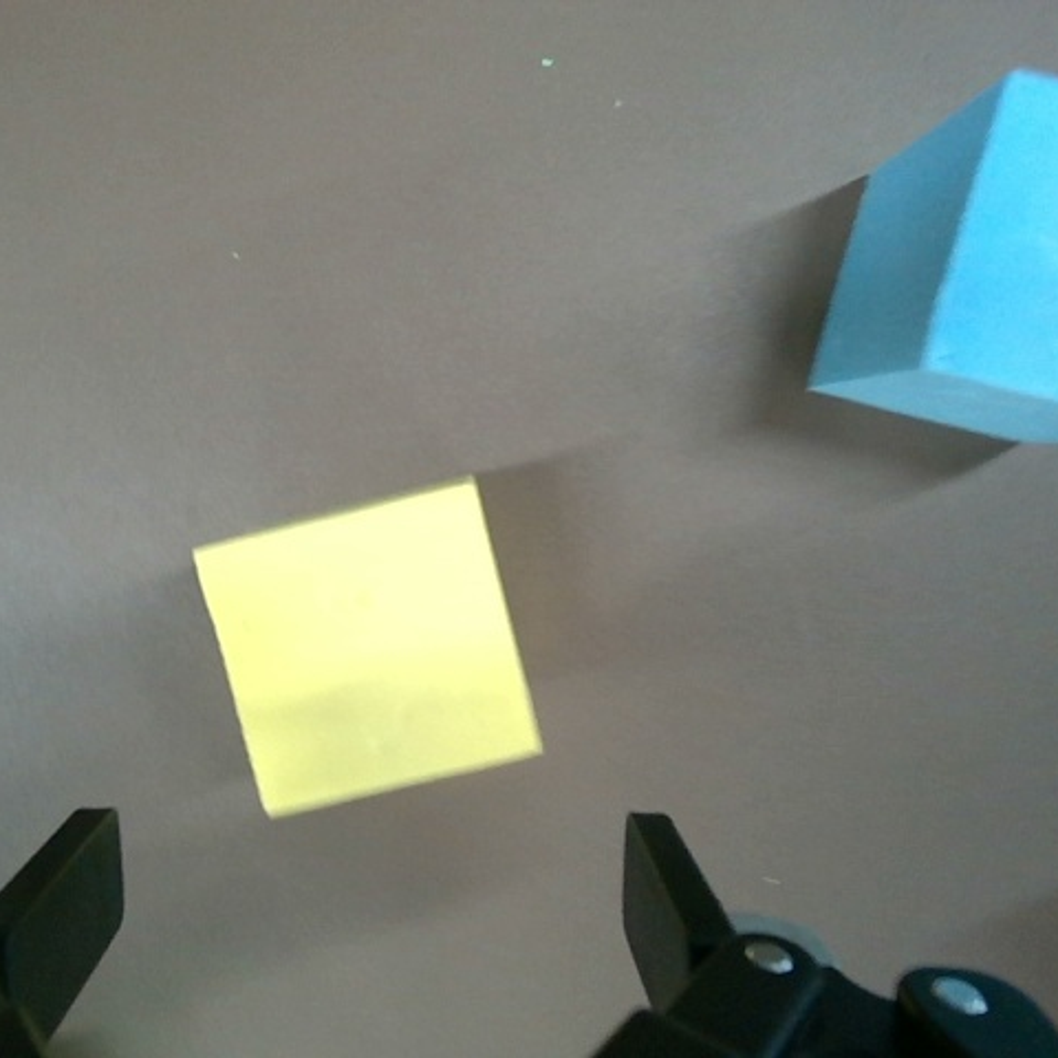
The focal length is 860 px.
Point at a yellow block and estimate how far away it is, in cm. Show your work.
Location: (362, 627)
Edges: (233, 683), (506, 615)
Apparent span = √((506 − 233)² + (683 − 615)²) = 281 px
Real span ≈ 6.0 cm
Distance = focal length × real span ÷ apparent span = 860 × 6.0 ÷ 281 = 18.4 cm
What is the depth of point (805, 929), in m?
0.244
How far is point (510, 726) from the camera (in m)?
0.181
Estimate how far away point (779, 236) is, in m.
0.226
